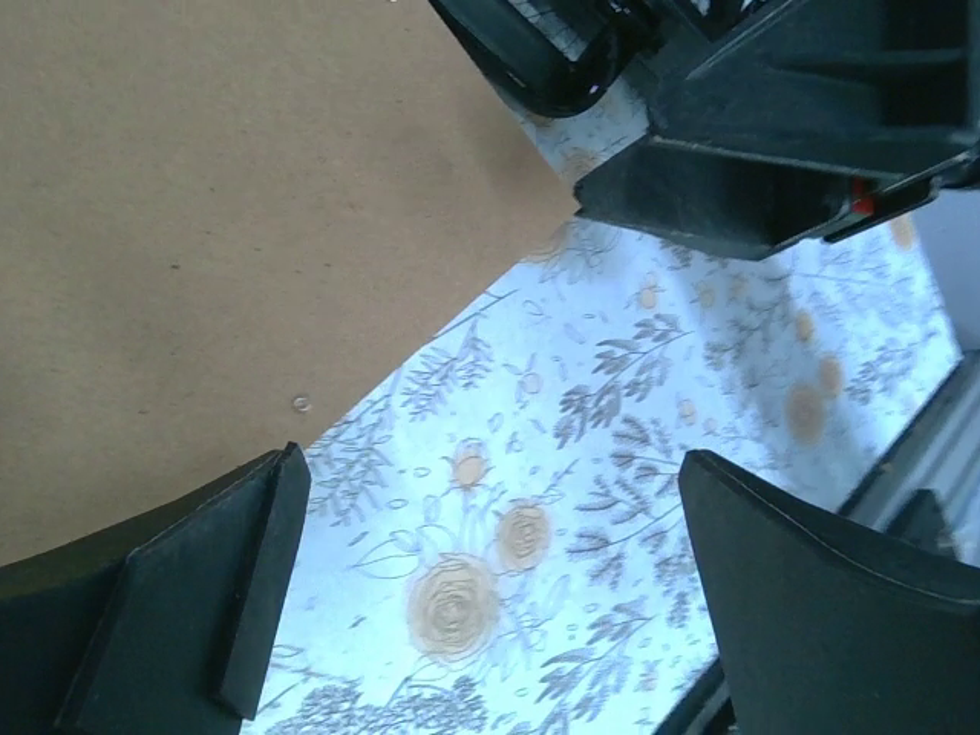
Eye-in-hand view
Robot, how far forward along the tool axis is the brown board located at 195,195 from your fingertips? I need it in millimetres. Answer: 104
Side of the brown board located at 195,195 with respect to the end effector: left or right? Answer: left
